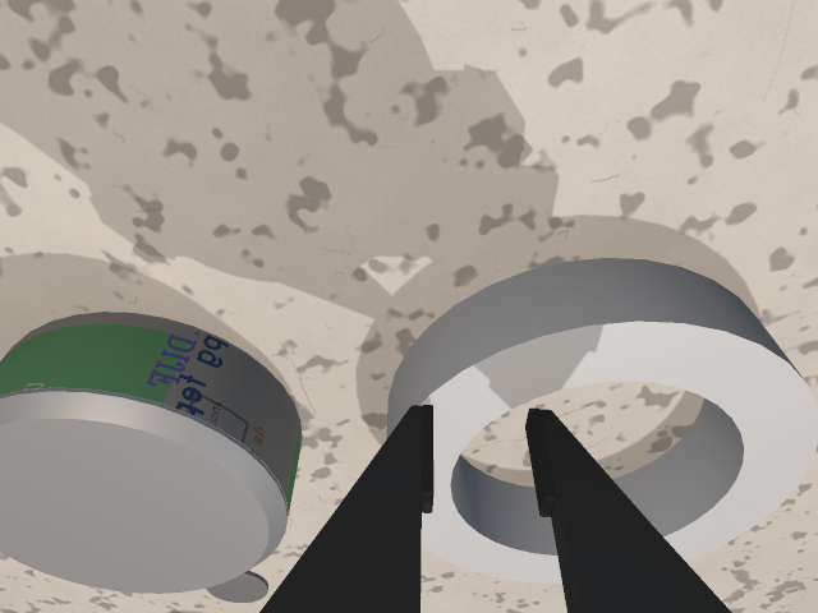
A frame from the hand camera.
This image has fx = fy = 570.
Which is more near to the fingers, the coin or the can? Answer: The jaws are nearer to one of the coin and the can, namely the can.
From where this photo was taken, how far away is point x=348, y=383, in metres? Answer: Measured from the camera, point x=348, y=383 is 0.164 meters away.
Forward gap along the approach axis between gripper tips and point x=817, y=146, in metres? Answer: In the pointing direction, the distance still to close between the jaws and point x=817, y=146 is 0.028 meters.
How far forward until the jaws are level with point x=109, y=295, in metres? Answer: The axial distance from the jaws to point x=109, y=295 is 0.023 meters.
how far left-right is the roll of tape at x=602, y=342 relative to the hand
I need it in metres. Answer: The TCP must translate sideways to align with the roll of tape, by 0.025 meters to the right.
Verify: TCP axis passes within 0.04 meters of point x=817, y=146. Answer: no
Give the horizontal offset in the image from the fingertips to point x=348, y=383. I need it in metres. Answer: Taken left-right from the claw, point x=348, y=383 is located 0.035 meters to the left.
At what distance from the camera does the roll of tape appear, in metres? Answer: The roll of tape lies at roughly 0.123 meters from the camera.
